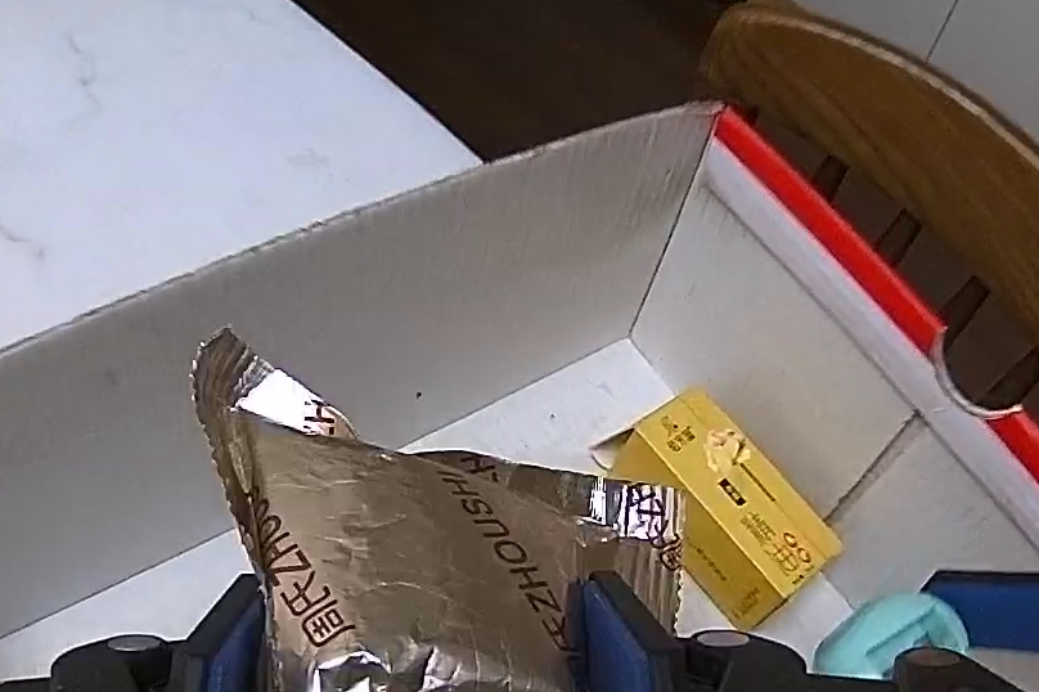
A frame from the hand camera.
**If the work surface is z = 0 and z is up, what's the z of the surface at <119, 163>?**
0.0 in

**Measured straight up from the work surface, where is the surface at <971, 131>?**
0.9 in

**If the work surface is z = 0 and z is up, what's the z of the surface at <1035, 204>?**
0.7 in

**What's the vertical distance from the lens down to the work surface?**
10.5 in

